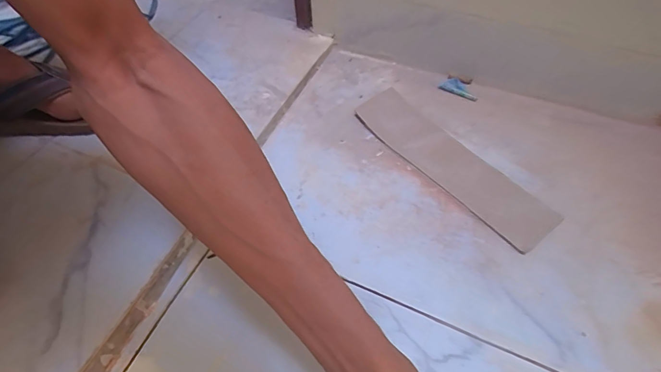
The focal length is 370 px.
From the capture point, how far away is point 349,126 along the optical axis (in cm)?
52.4

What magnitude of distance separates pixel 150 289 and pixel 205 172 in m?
0.21

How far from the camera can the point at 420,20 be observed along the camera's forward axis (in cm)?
51.6

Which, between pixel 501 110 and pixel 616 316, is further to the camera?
pixel 501 110

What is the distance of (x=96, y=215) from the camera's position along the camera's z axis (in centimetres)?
42.3

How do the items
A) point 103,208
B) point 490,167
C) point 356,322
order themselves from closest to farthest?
point 356,322 < point 103,208 < point 490,167

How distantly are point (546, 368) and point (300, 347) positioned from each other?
0.761ft

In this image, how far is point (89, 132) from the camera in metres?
0.50

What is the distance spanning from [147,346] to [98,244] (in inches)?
4.88

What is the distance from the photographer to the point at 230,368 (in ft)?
1.16

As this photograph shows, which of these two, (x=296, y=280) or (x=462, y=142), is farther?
(x=462, y=142)

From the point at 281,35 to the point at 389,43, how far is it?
0.18 m

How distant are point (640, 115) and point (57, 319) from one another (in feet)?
2.40

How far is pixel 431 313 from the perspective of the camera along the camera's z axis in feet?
1.23

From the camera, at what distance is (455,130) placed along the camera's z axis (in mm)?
508

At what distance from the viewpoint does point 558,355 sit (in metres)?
0.35

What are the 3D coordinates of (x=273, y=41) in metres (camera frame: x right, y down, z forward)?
(-0.094, -0.238, 0.610)

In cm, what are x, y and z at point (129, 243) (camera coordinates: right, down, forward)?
(-21.9, 6.3, 40.3)

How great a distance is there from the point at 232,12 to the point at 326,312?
0.61 meters

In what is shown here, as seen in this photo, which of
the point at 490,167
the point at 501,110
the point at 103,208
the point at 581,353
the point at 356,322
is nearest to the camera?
the point at 356,322

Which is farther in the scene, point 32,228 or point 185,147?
point 32,228

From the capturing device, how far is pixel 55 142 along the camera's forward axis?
492 mm

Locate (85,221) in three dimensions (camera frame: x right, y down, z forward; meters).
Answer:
(-0.279, 0.040, 0.423)
